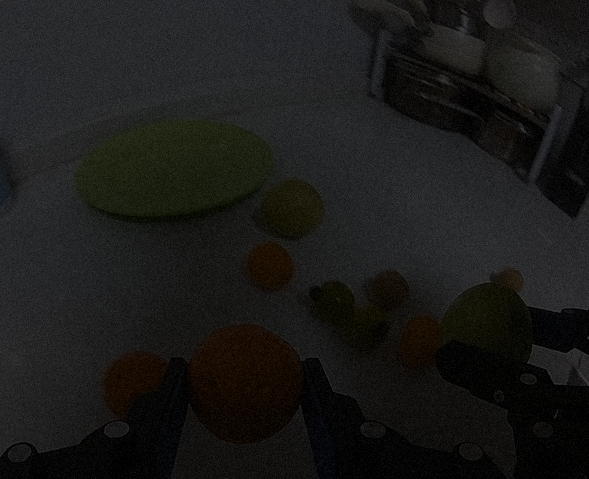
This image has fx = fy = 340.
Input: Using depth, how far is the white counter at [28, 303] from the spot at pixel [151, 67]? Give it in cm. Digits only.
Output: 35.2
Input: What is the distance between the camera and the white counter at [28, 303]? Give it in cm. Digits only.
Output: 19.9
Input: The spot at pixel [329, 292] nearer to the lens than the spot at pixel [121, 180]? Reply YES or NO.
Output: YES.
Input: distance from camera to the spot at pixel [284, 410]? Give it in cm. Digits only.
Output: 9.6
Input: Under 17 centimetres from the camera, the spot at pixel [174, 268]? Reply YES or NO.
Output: NO.
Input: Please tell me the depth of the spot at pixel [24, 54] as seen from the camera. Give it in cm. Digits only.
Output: 25.9
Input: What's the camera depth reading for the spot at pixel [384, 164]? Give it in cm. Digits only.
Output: 44.7
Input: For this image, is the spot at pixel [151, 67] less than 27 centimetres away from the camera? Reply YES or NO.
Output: NO.
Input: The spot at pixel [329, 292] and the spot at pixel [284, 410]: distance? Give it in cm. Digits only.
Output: 13.1
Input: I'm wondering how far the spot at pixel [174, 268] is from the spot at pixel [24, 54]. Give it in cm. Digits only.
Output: 33.2
